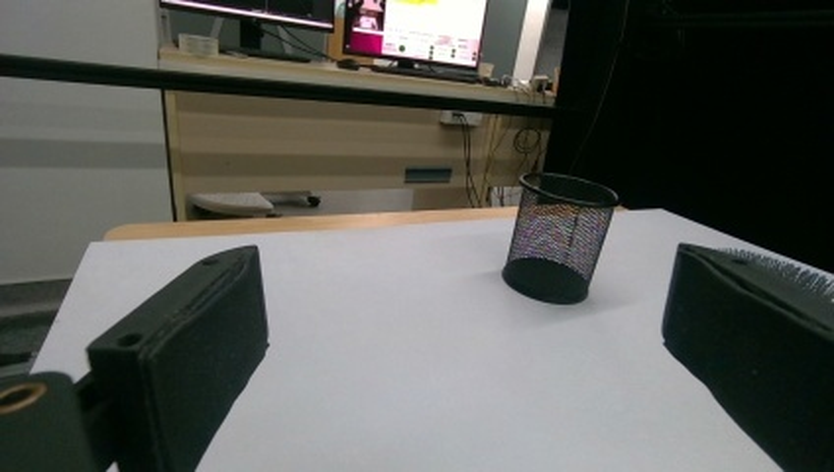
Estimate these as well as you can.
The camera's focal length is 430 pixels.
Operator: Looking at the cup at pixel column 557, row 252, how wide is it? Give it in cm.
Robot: 7.6 cm wide.
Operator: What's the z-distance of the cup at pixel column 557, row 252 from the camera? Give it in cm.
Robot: I'd estimate 36.6 cm.
